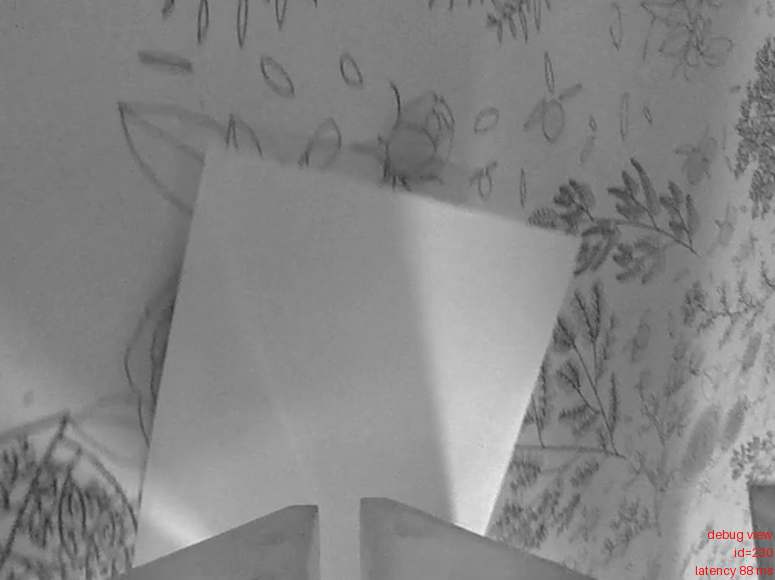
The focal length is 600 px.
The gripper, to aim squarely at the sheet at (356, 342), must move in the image up.
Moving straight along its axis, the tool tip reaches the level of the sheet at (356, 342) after 3.6 centimetres.
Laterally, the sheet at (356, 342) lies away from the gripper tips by 0.3 centimetres to the right.
